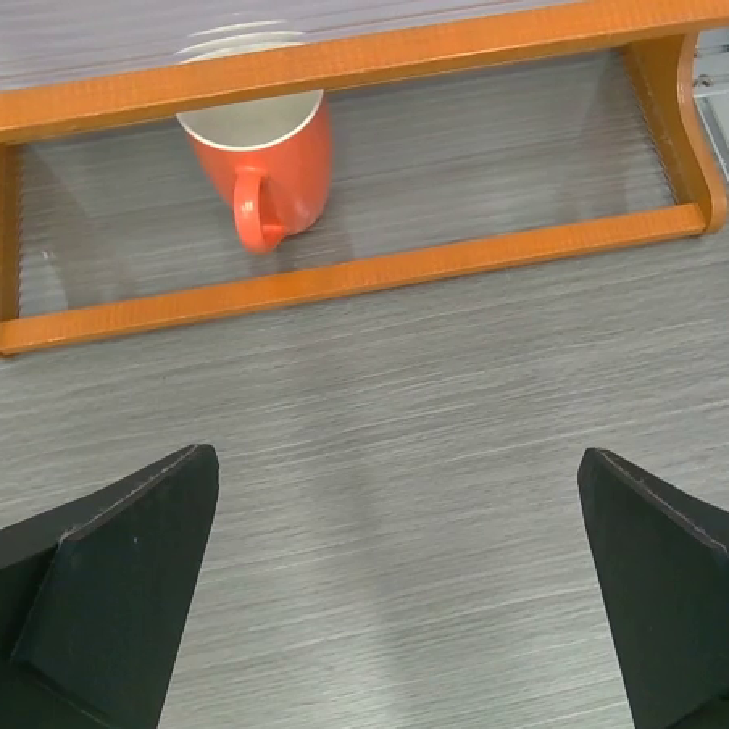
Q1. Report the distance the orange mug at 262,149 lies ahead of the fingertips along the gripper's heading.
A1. 21 centimeters

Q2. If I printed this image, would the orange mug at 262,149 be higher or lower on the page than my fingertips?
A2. higher

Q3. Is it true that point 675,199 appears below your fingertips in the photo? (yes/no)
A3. no

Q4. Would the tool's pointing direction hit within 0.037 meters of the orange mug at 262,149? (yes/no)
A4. no

